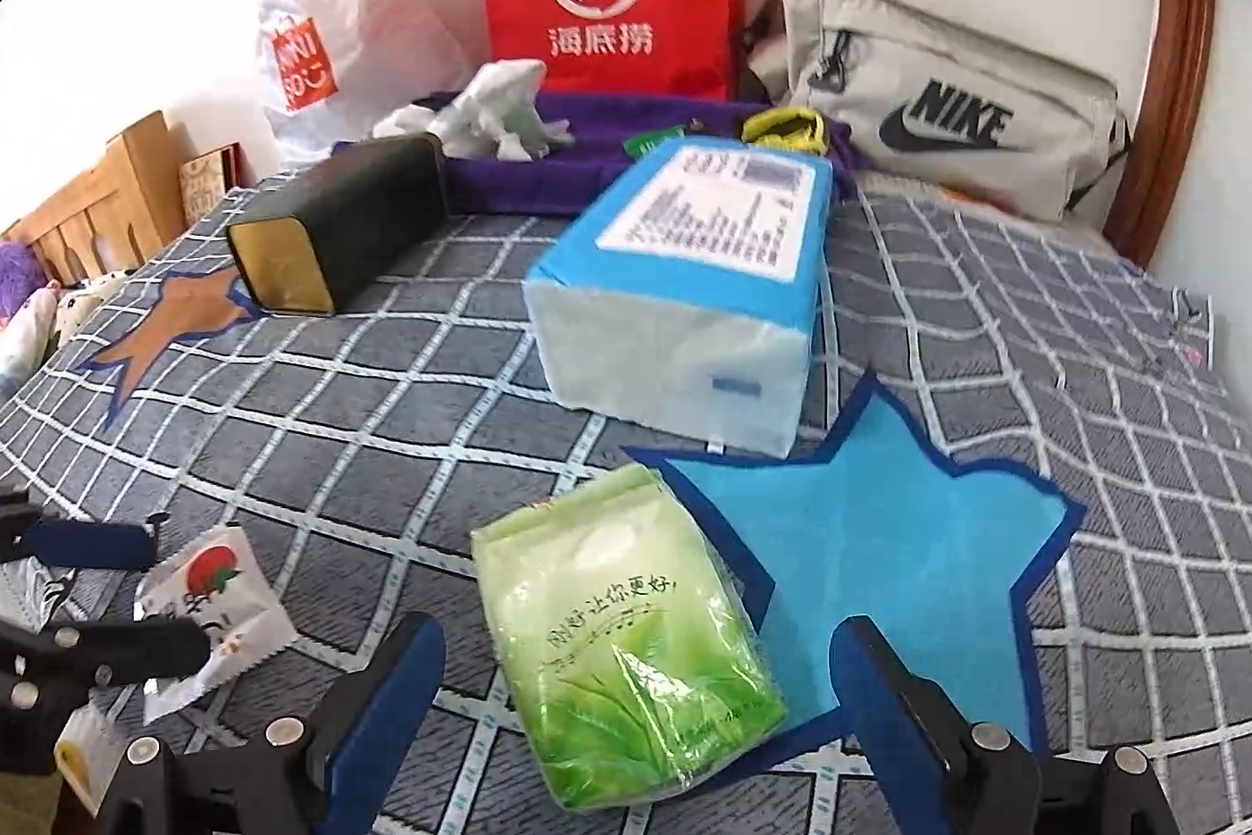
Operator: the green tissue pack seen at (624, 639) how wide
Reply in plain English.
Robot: Best guess: 54 mm.
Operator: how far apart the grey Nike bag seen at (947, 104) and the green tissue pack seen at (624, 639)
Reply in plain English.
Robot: About 470 mm.
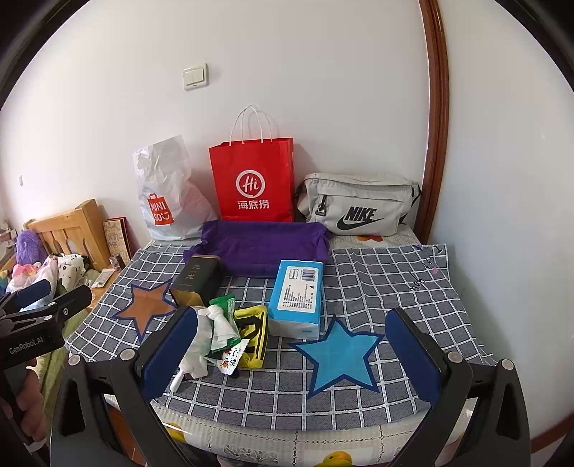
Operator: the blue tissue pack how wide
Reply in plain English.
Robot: Best guess: 88 mm.
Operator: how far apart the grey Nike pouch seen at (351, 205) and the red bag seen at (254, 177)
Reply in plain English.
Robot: About 288 mm.
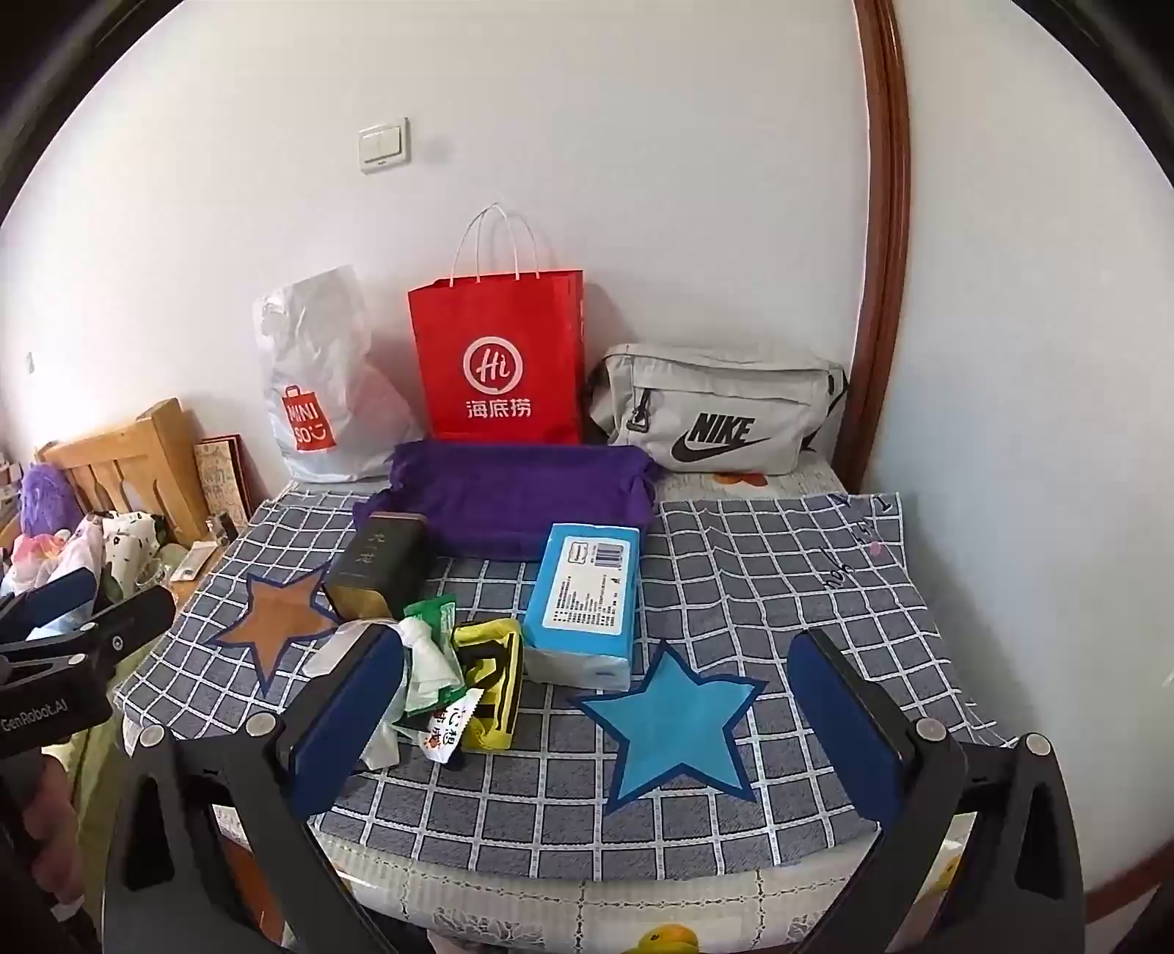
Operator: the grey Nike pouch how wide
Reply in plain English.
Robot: Best guess: 169 mm.
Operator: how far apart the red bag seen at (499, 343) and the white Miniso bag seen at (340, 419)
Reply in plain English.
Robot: About 247 mm.
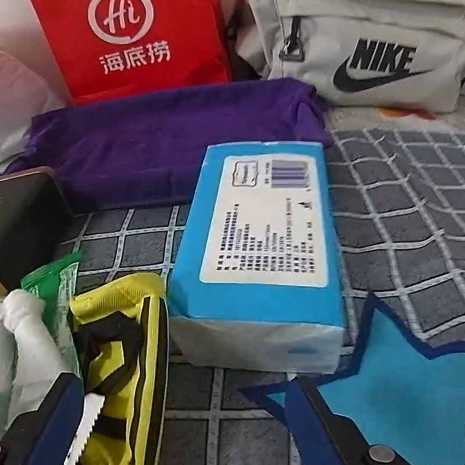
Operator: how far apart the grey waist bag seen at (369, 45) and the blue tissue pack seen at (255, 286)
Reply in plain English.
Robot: About 376 mm.
